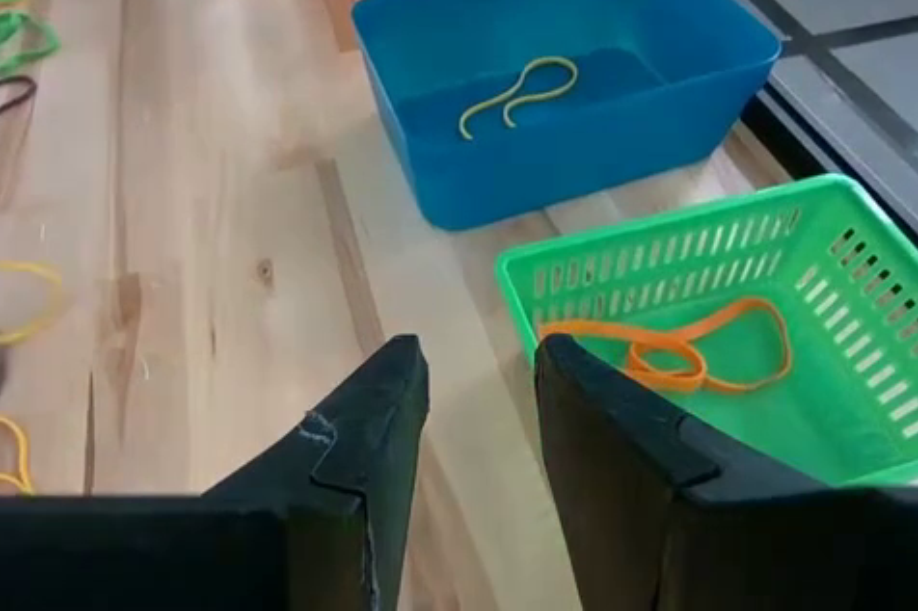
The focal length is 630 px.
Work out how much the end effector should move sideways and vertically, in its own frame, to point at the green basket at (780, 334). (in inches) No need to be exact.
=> 5 inches to the right and 3 inches down
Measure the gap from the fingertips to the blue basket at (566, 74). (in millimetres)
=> Approx. 314 millimetres
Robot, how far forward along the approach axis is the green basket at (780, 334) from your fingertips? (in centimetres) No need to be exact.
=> Approx. 14 centimetres
